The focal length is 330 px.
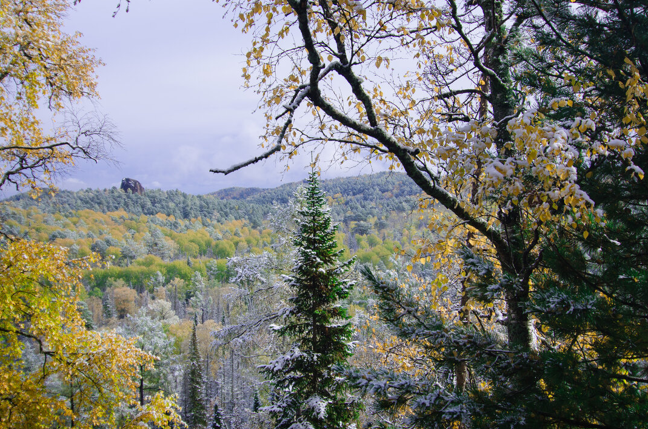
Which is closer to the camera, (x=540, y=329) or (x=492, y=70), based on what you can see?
(x=540, y=329)

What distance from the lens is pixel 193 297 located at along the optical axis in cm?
6512

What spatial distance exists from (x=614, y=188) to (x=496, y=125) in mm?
995

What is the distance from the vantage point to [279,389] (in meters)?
7.86

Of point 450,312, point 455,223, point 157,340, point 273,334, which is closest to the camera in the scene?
point 455,223

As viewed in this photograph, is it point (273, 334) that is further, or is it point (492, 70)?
point (273, 334)

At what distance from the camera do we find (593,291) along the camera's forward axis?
2.23 meters

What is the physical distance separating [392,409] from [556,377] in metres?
1.14

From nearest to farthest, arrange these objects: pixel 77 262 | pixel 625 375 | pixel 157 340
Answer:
pixel 625 375
pixel 77 262
pixel 157 340

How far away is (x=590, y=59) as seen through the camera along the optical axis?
9.54 ft

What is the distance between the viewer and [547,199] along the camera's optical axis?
244 centimetres

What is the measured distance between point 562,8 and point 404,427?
12.5ft

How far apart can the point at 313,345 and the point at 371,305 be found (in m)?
5.62

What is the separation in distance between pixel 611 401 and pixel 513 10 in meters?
3.62

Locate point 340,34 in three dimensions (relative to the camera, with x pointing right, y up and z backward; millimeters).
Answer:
(147, 1652, -3155)

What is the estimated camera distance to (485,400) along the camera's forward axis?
2.34 metres

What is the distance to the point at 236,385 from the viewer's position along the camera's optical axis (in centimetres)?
3075

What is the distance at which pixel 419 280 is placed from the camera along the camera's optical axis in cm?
1032

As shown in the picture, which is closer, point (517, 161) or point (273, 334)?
point (517, 161)

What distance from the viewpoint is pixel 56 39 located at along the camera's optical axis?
18.7ft

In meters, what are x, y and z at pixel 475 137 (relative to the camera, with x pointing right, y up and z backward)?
(1.22, 0.62, -2.76)

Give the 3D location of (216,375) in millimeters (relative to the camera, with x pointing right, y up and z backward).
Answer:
(-11845, -17683, -35784)

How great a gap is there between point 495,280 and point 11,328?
641cm
